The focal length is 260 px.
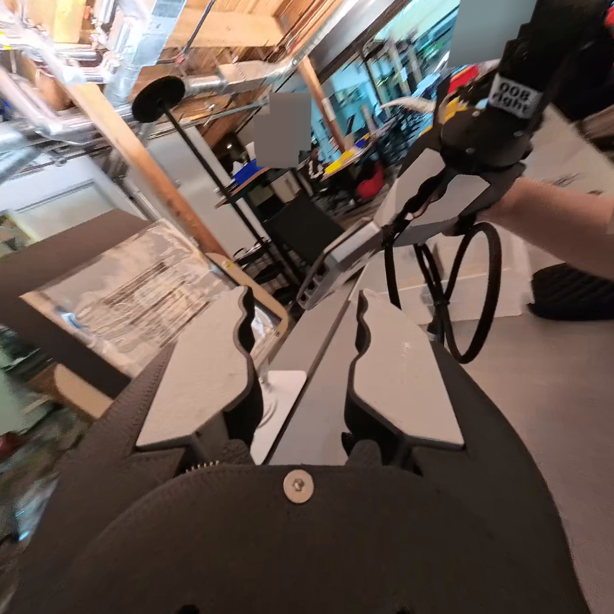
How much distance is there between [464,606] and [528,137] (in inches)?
12.28

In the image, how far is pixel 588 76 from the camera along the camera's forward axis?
140.6 cm

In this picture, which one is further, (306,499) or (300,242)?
(300,242)

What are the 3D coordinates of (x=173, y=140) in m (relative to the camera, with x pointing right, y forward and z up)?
(-2.597, 5.000, 3.231)

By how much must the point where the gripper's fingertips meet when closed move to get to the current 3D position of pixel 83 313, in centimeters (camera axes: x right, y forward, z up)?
(-32.5, 23.2, -1.9)

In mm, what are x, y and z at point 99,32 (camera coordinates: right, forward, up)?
(-1737, 2161, 2306)

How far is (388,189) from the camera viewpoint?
4440 mm

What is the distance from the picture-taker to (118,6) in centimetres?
207.7

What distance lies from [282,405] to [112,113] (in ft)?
11.05

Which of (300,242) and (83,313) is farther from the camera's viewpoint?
(300,242)

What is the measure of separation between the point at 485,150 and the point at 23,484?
200.68 inches

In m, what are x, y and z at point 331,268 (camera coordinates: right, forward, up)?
(0.014, 0.148, 0.022)

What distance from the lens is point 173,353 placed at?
3.38 inches

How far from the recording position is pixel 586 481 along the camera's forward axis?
24.5cm

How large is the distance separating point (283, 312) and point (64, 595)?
0.53 metres

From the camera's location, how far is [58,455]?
2.56 meters

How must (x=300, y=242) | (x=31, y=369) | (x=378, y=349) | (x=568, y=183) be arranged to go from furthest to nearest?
(x=31, y=369) > (x=300, y=242) > (x=568, y=183) > (x=378, y=349)

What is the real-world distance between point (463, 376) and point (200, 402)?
77mm

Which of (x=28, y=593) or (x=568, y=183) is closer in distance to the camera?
(x=28, y=593)

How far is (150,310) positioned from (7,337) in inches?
266.16

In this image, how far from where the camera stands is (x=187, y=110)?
4.75m

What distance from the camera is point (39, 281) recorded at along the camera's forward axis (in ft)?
1.26

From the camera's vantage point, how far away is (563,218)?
0.960 feet

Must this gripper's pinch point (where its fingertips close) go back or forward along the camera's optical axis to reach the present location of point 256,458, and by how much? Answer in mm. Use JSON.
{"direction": "forward", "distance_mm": 331}

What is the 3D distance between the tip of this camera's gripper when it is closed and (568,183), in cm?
91.4

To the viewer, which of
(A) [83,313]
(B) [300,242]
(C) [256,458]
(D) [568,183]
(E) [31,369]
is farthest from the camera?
(E) [31,369]

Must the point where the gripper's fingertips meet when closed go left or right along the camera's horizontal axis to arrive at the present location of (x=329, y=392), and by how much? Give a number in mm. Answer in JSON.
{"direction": "right", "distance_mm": 46}
